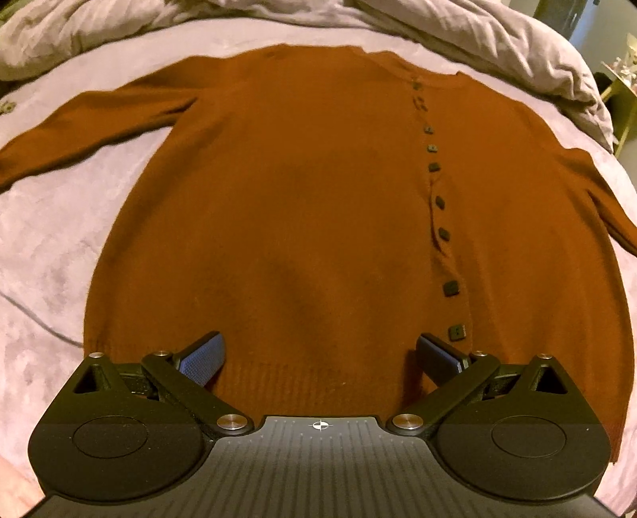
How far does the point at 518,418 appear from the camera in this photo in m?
0.052

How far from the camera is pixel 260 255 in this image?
17.2 cm

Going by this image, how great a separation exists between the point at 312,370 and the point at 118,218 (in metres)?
0.161

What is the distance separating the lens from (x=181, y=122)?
0.732 ft

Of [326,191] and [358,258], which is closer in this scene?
[358,258]

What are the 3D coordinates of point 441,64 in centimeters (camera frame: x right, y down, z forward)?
(21.0, -34.2, 39.9)

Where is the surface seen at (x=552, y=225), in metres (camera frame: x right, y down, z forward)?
(0.222, -0.036, 0.219)

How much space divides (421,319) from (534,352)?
91 millimetres

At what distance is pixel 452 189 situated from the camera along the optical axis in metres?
0.219

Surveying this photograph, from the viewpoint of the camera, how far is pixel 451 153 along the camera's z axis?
246mm

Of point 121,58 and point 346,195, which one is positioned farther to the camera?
point 121,58

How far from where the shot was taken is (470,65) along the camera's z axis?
43.1 centimetres

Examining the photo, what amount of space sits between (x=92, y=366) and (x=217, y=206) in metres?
0.135

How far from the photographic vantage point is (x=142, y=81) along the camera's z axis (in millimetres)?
267

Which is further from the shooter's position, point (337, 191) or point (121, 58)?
point (121, 58)

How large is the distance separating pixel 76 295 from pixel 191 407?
0.167 m

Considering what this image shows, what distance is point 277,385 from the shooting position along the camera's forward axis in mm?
138

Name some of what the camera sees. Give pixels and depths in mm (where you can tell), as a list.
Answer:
- rust-orange buttoned cardigan (311, 191): 200 mm
- rumpled duvet (457, 36): 391 mm
- pale lilac blanket (52, 238)
